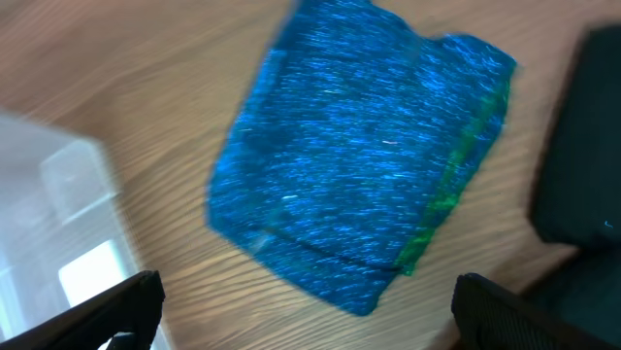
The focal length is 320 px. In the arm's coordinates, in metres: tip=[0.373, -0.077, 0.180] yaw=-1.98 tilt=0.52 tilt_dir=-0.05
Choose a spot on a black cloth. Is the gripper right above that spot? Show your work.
Black cloth: pixel (576, 198)
Going straight down, the gripper lands at: (348, 227)
Error right in the image ≈ 0.169 m
Error up in the image ≈ 0.025 m
Image right, in the arm's axes = (cos(yaw), sin(yaw)) = (cos(-1.98), sin(-1.98)) = (-0.398, -0.917)
Image up, in the arm's axes = (-sin(yaw), cos(yaw)) = (0.917, -0.398)
Move = error right · image right + error up · image up = 0.169 · (-0.398, -0.917) + 0.025 · (0.917, -0.398) = (-0.044, -0.165) m
Goal = tip + move = (0.373, -0.077) + (-0.044, -0.165) = (0.329, -0.242) m
Length of the move = √((-0.044)² + (-0.165)²) = 0.171 m
Lined up (within 0.02 m)? 0.171 ≥ 0.02, so no
